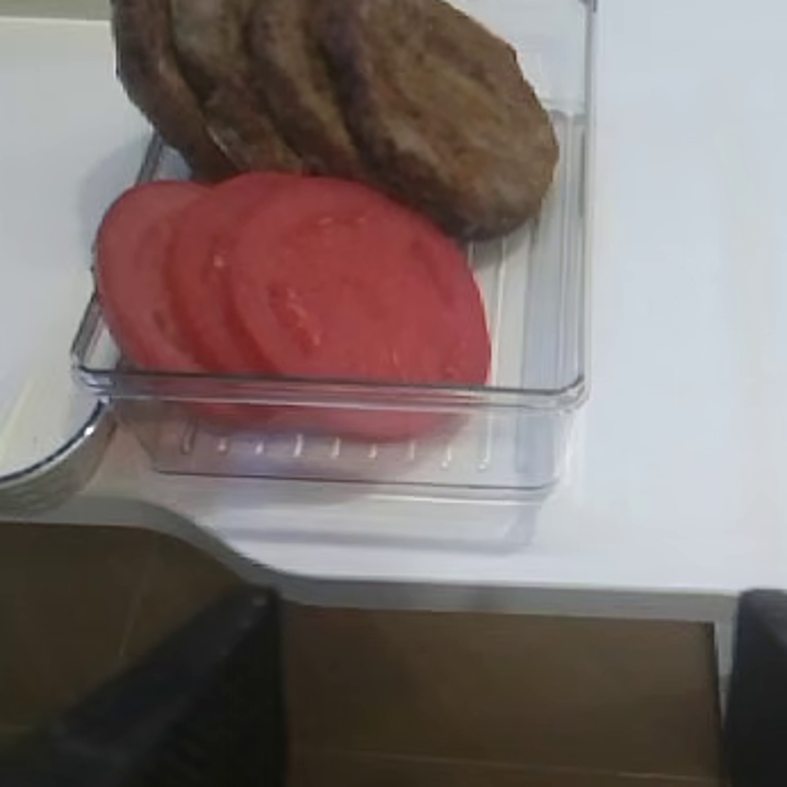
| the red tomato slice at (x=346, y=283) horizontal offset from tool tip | 2 in left |
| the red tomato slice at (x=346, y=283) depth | 13 in |
